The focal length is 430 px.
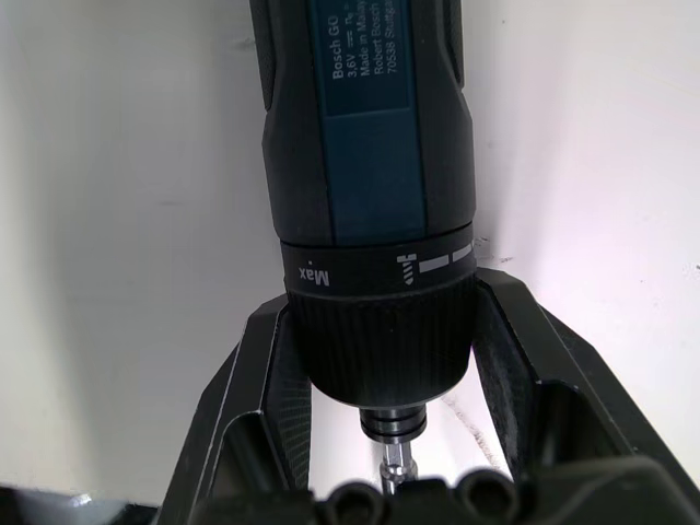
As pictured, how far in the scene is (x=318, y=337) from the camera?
3.16 inches

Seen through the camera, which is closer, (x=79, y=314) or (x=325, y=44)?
(x=325, y=44)

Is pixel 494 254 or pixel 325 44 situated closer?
pixel 325 44

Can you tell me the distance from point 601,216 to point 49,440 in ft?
0.551

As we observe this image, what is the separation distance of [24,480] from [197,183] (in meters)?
0.120

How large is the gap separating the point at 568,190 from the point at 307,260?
62 millimetres

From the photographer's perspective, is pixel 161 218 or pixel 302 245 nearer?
pixel 302 245

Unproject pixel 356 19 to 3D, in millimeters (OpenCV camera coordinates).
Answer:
(1, -36, 64)

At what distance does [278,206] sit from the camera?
7.7cm

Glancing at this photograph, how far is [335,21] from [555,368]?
6.1 cm

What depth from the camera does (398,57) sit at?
6.5 cm

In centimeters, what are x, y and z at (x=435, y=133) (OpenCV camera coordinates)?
(1.4, -2.0, 6.9)

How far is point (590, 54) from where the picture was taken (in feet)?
0.285

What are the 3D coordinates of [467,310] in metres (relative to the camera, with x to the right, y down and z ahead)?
(0.022, 0.010, 0.082)

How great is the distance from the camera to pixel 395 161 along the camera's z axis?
0.068 meters

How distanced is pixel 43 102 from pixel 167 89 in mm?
32

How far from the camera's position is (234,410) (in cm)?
6.2

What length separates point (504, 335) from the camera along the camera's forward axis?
0.234 feet

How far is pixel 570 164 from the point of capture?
3.68 inches

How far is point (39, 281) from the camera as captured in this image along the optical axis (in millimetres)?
114

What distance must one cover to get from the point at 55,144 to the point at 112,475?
101mm
